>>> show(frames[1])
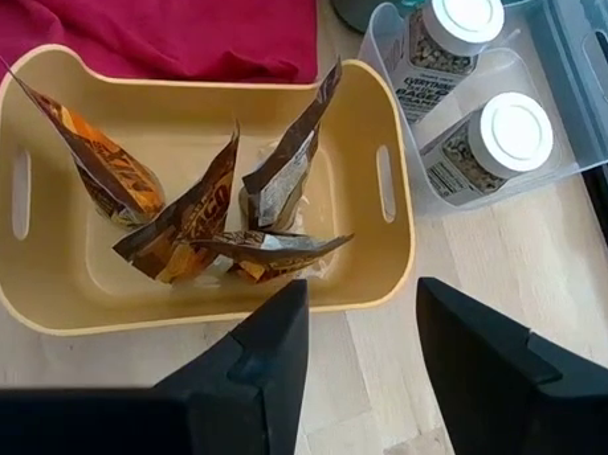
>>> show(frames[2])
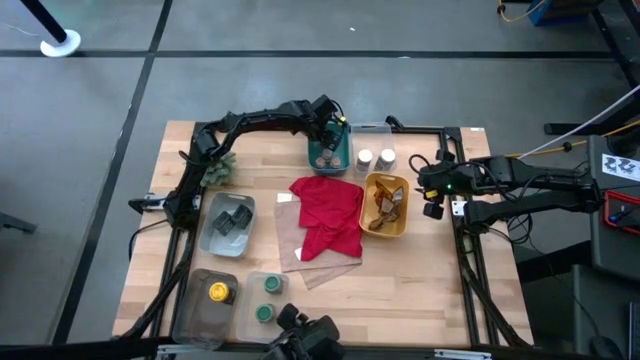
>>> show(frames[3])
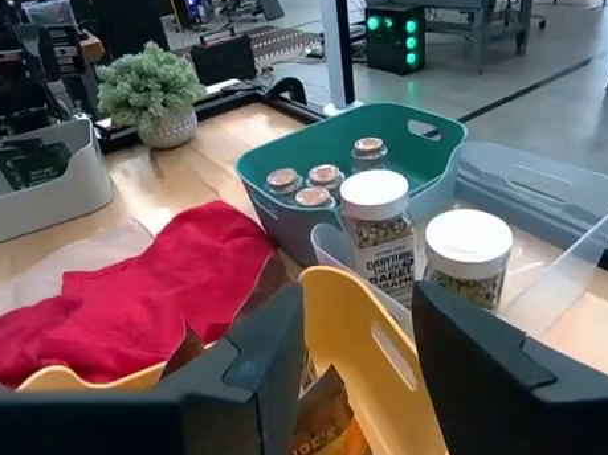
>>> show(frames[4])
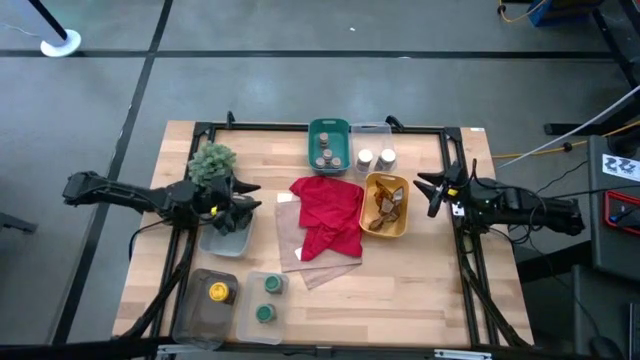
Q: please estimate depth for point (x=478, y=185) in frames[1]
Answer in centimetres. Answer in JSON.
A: {"result_cm": 25.6}
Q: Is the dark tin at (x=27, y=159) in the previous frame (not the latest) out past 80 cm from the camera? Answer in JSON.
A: {"result": false}
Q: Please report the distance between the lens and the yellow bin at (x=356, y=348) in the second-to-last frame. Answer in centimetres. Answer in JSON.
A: {"result_cm": 27.7}
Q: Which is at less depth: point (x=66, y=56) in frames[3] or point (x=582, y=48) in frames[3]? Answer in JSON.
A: {"result": "point (x=66, y=56) in frames[3]"}
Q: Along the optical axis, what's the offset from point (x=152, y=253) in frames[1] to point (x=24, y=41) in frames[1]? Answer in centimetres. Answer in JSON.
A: {"result_cm": 7.9}
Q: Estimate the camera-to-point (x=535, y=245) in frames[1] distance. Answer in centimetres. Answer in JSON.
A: {"result_cm": 35.1}
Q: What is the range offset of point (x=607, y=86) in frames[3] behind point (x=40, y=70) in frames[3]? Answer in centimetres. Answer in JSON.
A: {"result_cm": 234.9}
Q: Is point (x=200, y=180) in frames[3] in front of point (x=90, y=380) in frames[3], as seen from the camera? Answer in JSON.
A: {"result": false}
